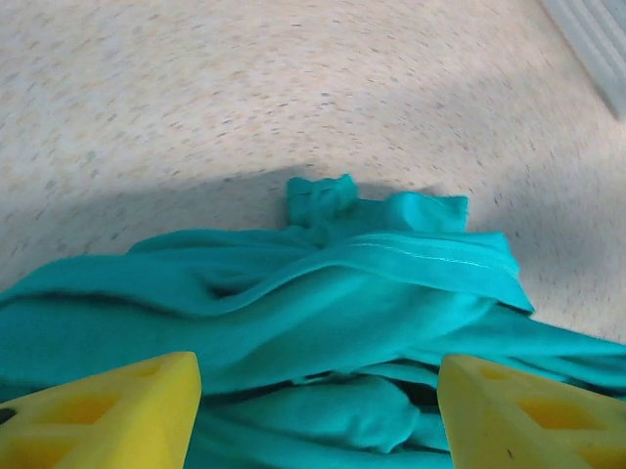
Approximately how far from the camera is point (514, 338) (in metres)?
0.145

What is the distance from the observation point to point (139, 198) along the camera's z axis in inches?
8.71

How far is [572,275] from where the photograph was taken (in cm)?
31.3

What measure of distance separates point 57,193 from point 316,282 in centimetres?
16.7

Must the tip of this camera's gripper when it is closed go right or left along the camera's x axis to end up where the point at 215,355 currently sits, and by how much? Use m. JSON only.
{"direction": "left", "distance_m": 0.033}

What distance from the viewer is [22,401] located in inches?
2.66

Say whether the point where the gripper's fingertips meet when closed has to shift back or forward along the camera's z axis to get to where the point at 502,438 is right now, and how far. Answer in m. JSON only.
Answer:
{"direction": "back", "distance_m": 0.029}

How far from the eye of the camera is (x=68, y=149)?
0.715 feet

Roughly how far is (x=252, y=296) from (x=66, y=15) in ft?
0.818

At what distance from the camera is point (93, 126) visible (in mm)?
227

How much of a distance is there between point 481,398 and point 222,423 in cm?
9.5

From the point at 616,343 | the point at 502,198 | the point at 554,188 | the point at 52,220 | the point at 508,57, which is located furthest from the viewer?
the point at 508,57

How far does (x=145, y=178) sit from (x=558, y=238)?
0.327 meters

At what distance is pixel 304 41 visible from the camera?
0.308m

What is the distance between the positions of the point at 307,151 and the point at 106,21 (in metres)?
0.162

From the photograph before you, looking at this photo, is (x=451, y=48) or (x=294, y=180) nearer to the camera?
(x=294, y=180)

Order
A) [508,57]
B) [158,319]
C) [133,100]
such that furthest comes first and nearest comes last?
[508,57] → [133,100] → [158,319]

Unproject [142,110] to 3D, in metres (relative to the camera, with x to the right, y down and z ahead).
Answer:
(-0.109, -0.078, 0.241)

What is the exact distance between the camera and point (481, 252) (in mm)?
147

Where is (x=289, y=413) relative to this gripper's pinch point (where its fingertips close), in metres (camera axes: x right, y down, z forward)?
(-0.010, 0.029, 0.041)

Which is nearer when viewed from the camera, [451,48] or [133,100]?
[133,100]

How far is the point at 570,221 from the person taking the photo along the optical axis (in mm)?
336

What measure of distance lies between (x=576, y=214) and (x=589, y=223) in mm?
15

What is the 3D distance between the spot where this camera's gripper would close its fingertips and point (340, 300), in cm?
4.1

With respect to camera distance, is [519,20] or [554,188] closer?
[554,188]

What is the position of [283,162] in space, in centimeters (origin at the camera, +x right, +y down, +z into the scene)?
(-2.0, -4.9, 26.1)

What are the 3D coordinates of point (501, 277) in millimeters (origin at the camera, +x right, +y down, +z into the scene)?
(75, 17, 150)
